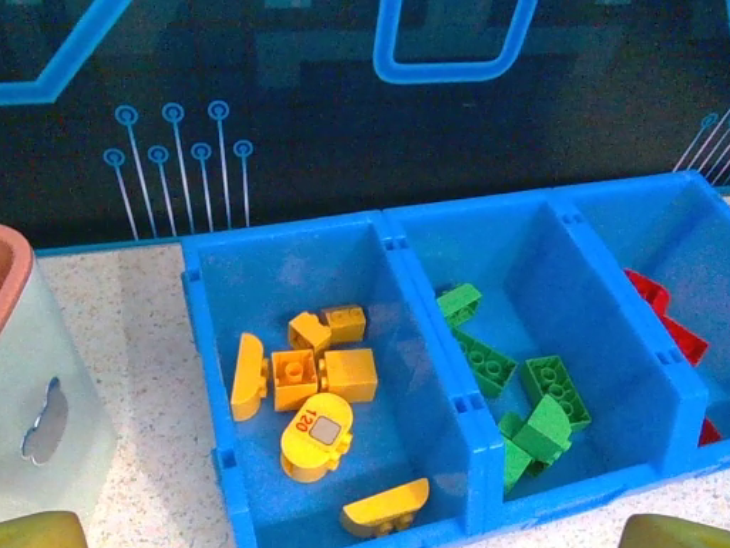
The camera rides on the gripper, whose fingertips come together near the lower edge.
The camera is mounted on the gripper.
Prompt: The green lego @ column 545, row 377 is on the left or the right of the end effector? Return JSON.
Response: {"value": "right"}

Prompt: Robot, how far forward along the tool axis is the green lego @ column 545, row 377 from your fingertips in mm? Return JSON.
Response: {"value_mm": 342}

